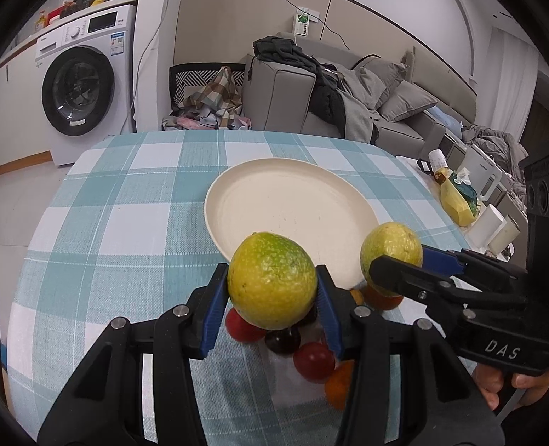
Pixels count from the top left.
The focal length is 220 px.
| sensor-to-dark fruit seen at x=282, y=339 distance | 14.0 cm |
| range delta the yellow packet seen at x=455, y=203 minus the guava seen at x=389, y=251 | 35.7 cm |
| line length the cream plate seen at x=292, y=200 to the green-yellow speckled fruit seen at x=272, y=279 | 18.4 cm |
| depth of the cream plate seen at x=292, y=200 | 26.9 cm |
| the spot at pixel x=171, y=319 distance from lens | 7.2 cm |
